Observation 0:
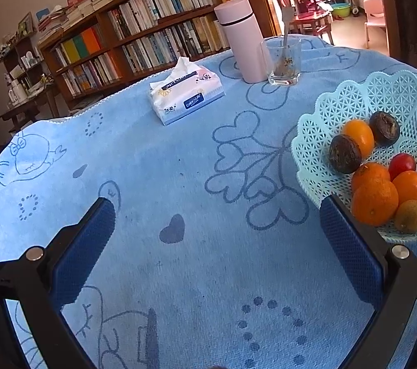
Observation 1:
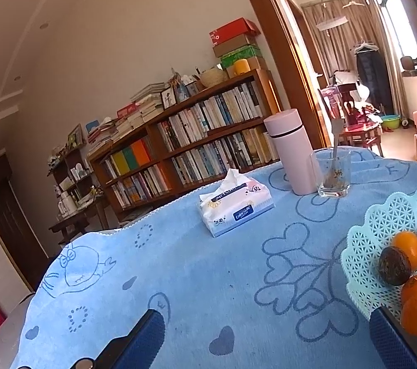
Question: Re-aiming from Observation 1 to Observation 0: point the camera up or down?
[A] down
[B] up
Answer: [A] down

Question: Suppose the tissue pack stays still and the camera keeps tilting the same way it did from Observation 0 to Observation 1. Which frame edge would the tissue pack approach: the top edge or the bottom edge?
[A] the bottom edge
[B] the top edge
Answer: [A] the bottom edge

